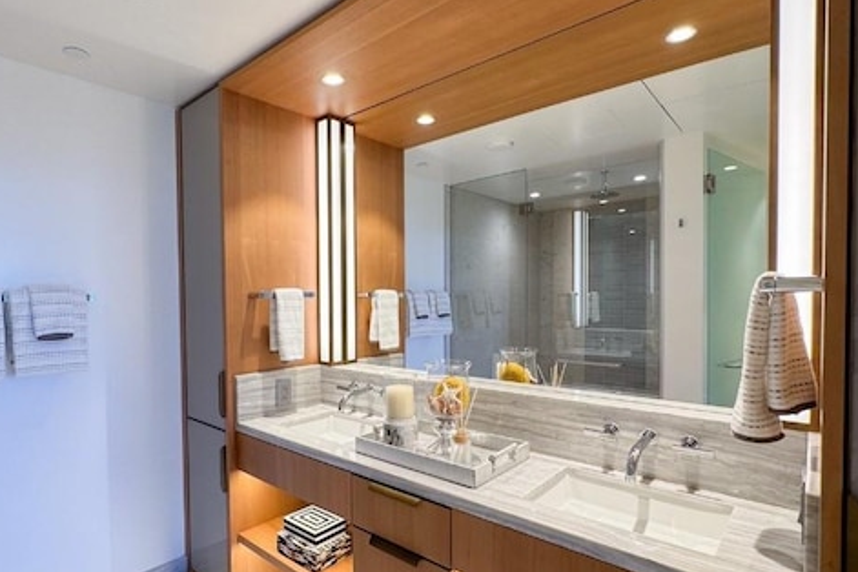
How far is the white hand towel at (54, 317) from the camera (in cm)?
190.3
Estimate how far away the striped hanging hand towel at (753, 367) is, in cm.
89.5
